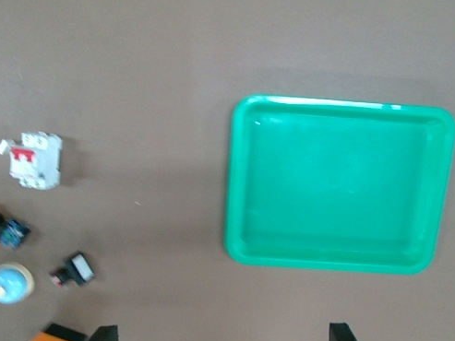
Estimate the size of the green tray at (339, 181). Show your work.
Actual span ≈ 33.1 cm
Edge pixels: (229, 177), (444, 193)
Span in pixels = √((444 - 229)² + (193 - 177)²) = 216 px
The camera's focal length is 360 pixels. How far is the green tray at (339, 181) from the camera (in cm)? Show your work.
Distance from the camera = focal length × actual span / span in pixels = 360 × 33.1 / 216 = 55.2 cm
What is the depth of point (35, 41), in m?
0.53
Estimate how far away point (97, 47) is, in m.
0.53
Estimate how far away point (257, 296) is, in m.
0.61
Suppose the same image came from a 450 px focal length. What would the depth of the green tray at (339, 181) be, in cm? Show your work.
Distance from the camera = focal length × actual span / span in pixels = 450 × 33.1 / 216 = 69.0 cm
